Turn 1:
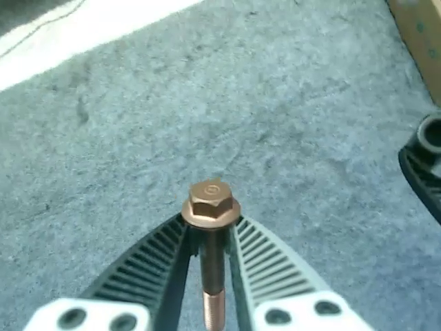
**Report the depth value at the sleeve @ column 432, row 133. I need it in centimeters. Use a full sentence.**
In camera coordinates, the sleeve @ column 432, row 133 has a depth of 13.5 centimeters.

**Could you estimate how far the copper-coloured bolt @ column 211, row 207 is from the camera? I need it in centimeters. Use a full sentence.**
The estimated depth of the copper-coloured bolt @ column 211, row 207 from the camera is 10.5 centimeters.

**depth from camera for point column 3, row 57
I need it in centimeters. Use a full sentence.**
Measured from the camera, point column 3, row 57 is 33.3 centimeters away.

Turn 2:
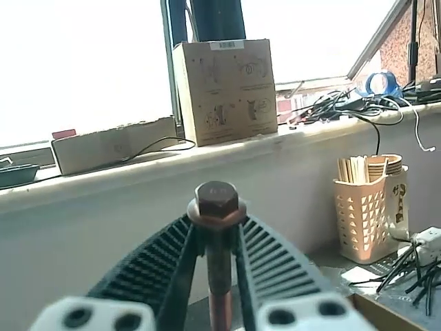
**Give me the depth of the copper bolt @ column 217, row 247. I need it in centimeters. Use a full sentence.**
The camera is separated from the copper bolt @ column 217, row 247 by 11.4 centimeters.

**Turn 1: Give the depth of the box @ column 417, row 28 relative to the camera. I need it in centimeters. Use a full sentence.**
The depth of the box @ column 417, row 28 is 25.2 centimeters.

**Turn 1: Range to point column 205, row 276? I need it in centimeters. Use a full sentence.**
Point column 205, row 276 has a depth from the camera of 12.4 centimeters.

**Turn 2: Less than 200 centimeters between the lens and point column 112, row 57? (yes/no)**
Yes

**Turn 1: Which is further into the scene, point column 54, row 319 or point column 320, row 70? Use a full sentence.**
Between point column 54, row 319 and point column 320, row 70, the greater distance from the camera belongs to point column 320, row 70.

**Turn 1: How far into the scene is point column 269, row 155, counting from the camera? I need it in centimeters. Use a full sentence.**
Point column 269, row 155 lies at roughly 28.3 centimeters from the camera.

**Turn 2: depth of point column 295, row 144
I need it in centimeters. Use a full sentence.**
The estimated depth of point column 295, row 144 from the camera is 60.1 centimeters.

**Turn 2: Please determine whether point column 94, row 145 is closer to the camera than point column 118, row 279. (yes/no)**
No

